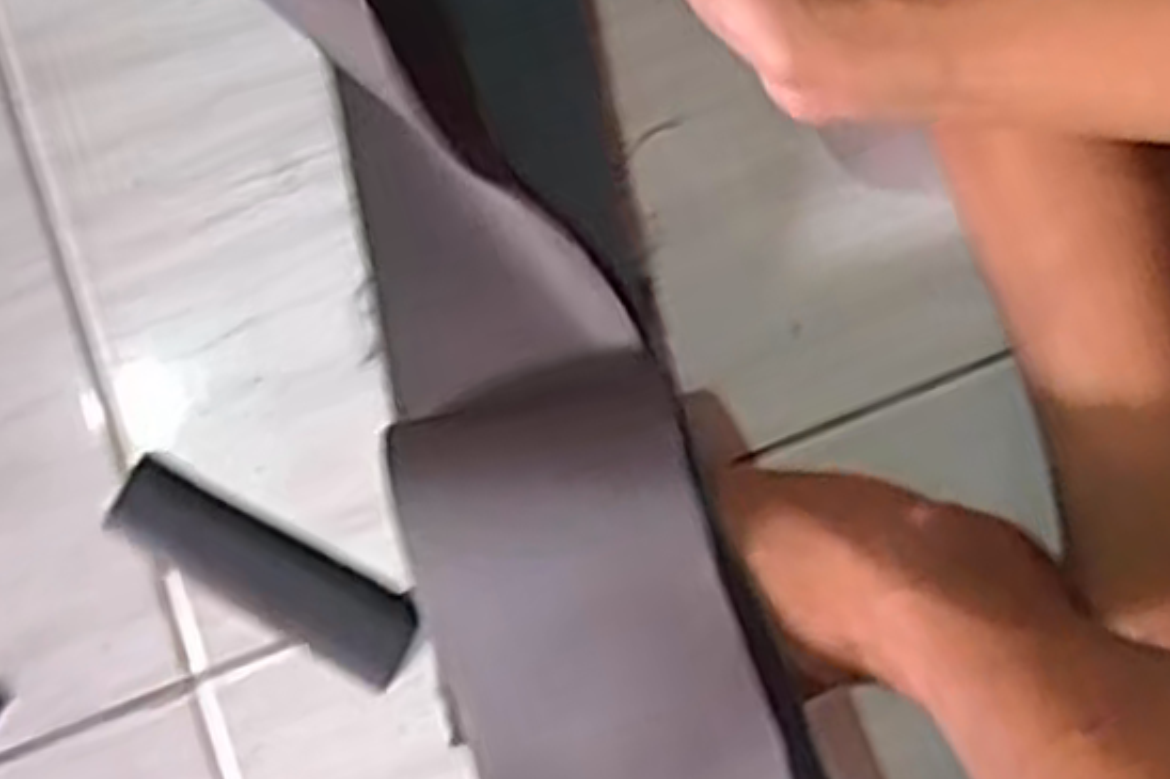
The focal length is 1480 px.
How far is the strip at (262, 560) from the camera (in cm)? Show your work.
Opposite edges: (119, 491), (416, 654)
True size ≈ 13.1 cm
Apparent size = √((416 − 119)² + (654 − 491)²) = 339 px
Depth = focal length × true size ÷ apparent size = 1480 × 13.1 ÷ 339 = 57.2 cm
